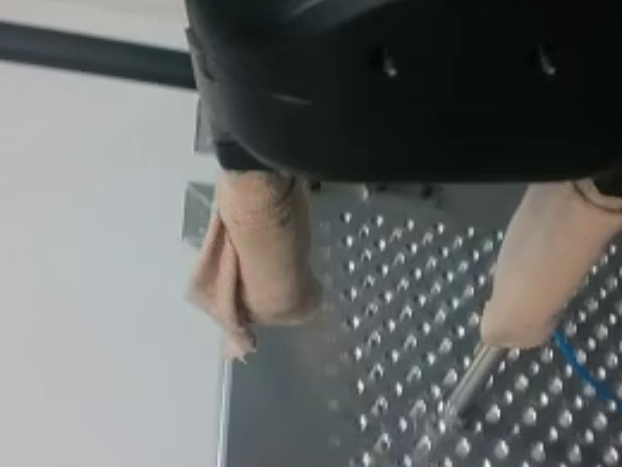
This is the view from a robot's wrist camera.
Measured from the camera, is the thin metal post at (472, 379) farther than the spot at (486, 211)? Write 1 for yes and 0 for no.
0

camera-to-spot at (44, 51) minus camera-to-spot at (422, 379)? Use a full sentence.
From the camera, the spot at (44, 51) is more distant than the spot at (422, 379) by 178 mm.

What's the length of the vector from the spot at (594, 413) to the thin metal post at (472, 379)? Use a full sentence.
distance from the spot at (594, 413) to the thin metal post at (472, 379) is roughly 91 mm

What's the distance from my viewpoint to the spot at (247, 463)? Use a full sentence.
The estimated depth of the spot at (247, 463) from the camera is 325 mm.

